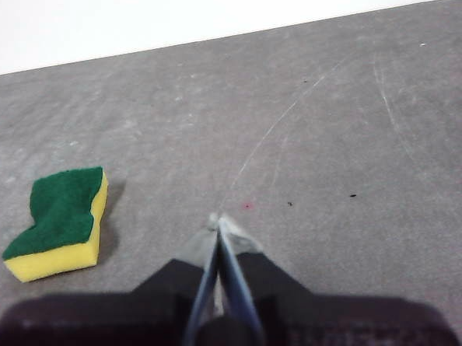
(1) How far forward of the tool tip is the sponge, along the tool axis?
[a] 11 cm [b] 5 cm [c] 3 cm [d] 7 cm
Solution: [a]
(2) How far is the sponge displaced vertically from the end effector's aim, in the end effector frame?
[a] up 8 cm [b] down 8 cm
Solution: [b]
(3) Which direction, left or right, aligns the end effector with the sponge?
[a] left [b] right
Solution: [a]
